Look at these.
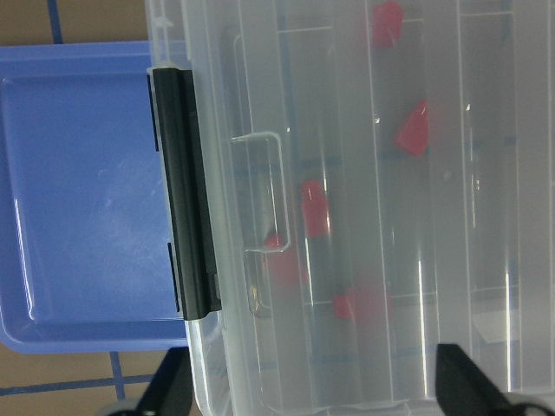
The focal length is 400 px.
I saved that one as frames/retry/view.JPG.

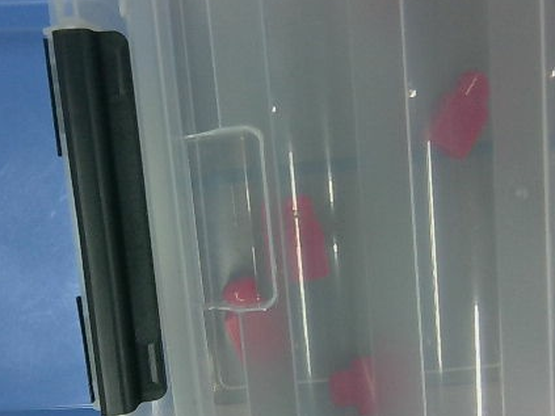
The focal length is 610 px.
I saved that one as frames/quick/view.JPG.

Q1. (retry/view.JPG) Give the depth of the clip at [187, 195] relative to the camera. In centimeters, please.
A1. 27.2 centimeters

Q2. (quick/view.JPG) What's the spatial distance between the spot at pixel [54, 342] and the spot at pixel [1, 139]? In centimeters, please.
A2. 15.5 centimeters

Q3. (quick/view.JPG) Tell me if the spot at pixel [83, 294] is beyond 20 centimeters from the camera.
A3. yes

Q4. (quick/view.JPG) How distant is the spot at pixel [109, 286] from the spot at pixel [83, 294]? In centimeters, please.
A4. 1.4 centimeters

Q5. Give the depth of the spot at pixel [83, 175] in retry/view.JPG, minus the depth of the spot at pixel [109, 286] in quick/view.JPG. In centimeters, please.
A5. 17.7 centimeters

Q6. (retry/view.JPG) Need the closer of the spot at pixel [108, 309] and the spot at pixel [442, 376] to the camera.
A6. the spot at pixel [442, 376]

